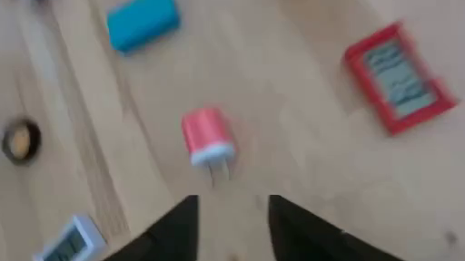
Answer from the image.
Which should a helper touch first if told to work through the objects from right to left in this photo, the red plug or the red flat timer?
The red flat timer

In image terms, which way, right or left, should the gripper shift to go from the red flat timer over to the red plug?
Left

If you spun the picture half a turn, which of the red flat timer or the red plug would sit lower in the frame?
The red flat timer

